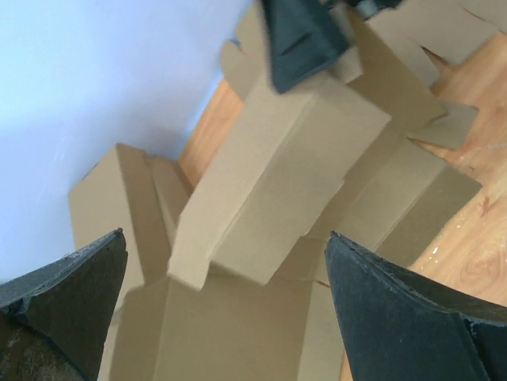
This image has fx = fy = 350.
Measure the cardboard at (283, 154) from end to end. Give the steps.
Physical size ≈ 20.9 cm
Edge pixels: (189, 284), (337, 81)
Size in pixels = √((337 − 189)² + (284 − 81)²) = 251 px
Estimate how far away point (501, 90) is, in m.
0.394
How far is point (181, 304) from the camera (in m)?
0.363
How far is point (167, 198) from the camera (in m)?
0.596
